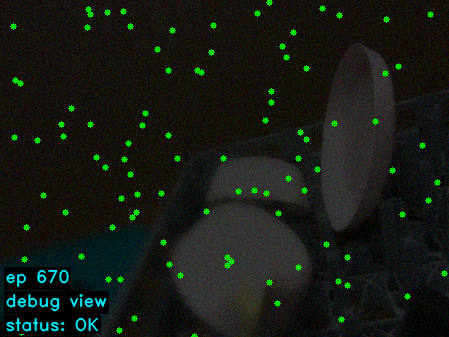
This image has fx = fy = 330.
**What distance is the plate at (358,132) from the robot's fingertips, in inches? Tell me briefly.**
Looks like 11.8 inches.

